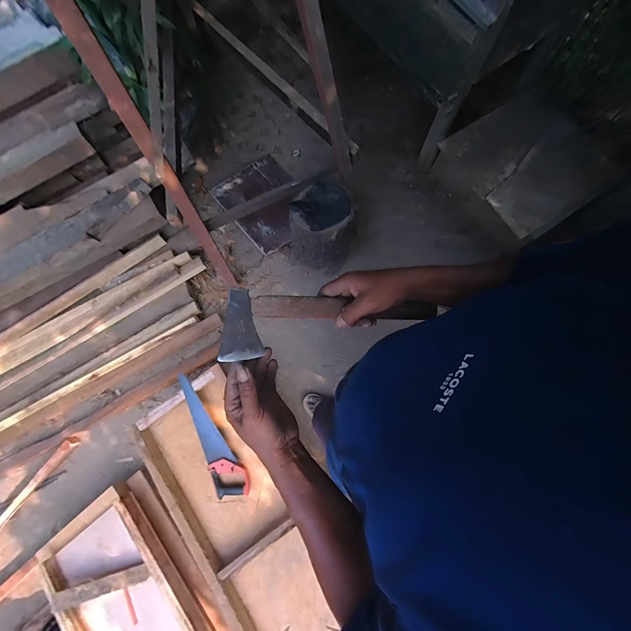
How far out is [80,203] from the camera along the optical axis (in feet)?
3.84

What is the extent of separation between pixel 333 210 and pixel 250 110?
106.9cm

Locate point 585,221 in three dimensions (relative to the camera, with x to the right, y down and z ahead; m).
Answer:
(1.080, -0.377, 1.171)

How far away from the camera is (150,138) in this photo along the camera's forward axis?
826mm

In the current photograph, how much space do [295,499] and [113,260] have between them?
1439 millimetres

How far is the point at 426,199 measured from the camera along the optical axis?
1.48m

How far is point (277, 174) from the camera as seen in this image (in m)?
1.60

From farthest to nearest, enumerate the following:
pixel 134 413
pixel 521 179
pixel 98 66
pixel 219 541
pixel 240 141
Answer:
pixel 240 141
pixel 134 413
pixel 521 179
pixel 219 541
pixel 98 66

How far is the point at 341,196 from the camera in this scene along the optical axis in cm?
115.9

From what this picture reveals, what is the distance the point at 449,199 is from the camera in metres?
1.43

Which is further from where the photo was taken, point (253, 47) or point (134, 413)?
point (253, 47)

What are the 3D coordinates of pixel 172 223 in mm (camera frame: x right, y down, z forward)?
(-526, -340, 1081)

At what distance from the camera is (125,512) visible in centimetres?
115.0

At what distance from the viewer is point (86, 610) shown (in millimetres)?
1102

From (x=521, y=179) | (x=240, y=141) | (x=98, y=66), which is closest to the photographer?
(x=98, y=66)

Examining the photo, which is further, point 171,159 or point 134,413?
point 134,413

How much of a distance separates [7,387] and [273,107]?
1.98 m

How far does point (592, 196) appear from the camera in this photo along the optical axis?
1202 mm

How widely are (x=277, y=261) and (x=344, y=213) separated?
0.50m

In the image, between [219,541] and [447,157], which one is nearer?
[219,541]

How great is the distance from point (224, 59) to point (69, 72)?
735 mm

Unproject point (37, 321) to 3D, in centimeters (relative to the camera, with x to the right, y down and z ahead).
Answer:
(-130.7, 2.7, 138.0)

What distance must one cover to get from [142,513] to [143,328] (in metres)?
0.80
